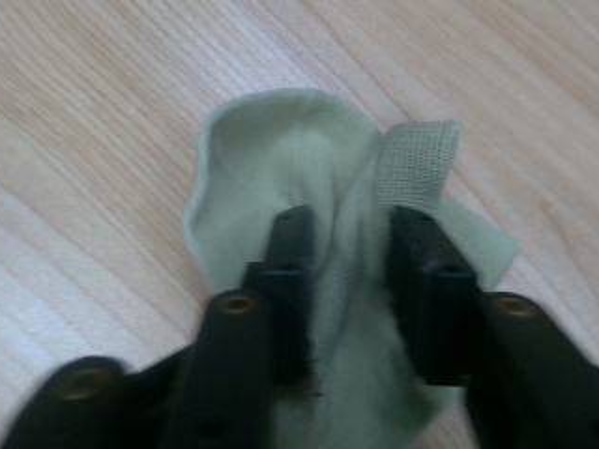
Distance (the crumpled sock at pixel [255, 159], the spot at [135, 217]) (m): 0.04
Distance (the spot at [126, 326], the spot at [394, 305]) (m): 0.07
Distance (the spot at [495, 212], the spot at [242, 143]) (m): 0.08
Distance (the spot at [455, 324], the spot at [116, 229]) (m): 0.09
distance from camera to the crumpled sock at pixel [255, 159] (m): 0.10
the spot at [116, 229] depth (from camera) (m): 0.11
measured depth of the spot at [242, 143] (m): 0.10
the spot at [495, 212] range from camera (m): 0.12
